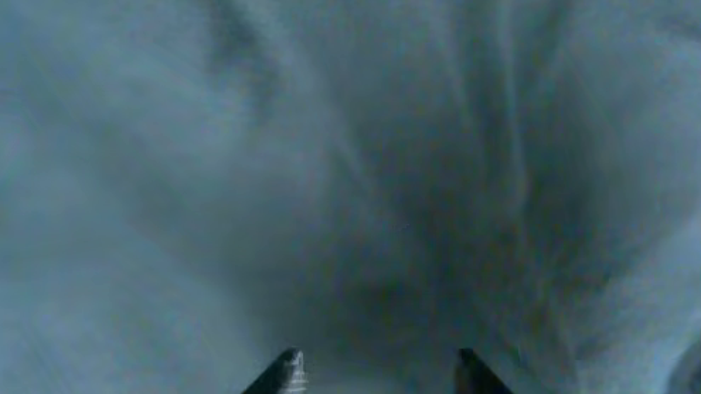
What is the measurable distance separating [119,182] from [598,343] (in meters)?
0.211

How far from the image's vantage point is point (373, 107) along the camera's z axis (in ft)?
0.433

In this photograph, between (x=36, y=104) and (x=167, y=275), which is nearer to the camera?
(x=36, y=104)

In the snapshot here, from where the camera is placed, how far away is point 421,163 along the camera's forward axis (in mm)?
144

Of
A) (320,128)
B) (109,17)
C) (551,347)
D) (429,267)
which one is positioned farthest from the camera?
(551,347)

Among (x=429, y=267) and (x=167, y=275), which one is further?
(x=429, y=267)

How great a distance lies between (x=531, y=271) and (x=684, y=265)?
0.091m

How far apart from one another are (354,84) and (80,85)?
0.217 ft

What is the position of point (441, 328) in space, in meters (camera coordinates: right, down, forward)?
(0.035, 0.051, 0.176)

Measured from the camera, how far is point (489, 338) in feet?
0.609

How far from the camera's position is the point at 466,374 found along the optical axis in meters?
0.082

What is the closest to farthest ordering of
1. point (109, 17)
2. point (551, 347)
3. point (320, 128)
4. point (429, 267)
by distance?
point (109, 17)
point (320, 128)
point (429, 267)
point (551, 347)

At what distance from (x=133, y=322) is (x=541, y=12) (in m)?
0.152

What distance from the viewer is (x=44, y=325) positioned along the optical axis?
132 millimetres

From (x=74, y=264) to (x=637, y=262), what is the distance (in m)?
0.212

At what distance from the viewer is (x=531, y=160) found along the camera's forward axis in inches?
6.11

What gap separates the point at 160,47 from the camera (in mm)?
112

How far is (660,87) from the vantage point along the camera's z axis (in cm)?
15.8

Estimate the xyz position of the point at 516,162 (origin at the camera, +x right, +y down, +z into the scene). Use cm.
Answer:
(5.7, -1.2, 15.3)

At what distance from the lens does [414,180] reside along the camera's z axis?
145 millimetres

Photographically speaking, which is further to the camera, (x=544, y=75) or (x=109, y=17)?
(x=544, y=75)

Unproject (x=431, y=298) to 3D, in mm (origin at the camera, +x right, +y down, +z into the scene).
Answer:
(30, 38, 168)

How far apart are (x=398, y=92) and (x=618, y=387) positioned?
0.208m
